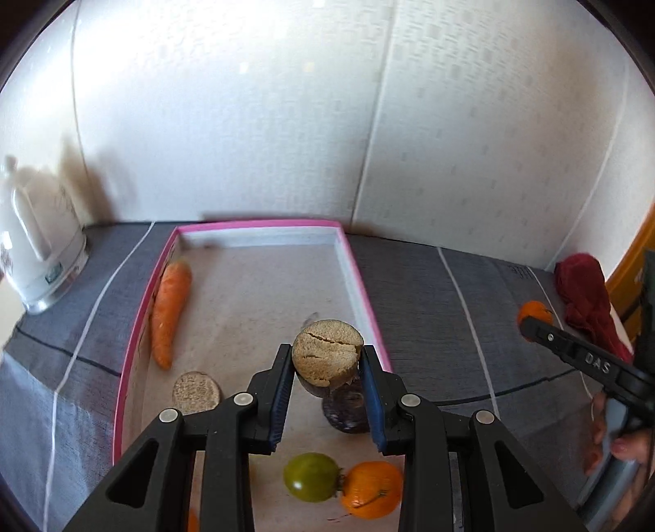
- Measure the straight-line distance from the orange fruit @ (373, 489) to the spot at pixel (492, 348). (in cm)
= 19.0
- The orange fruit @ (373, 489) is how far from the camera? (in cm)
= 10.2
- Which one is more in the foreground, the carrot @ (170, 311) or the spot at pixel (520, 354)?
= carrot @ (170, 311)
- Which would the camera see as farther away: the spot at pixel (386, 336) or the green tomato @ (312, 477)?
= spot at pixel (386, 336)
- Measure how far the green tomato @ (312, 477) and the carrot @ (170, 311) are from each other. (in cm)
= 16.2
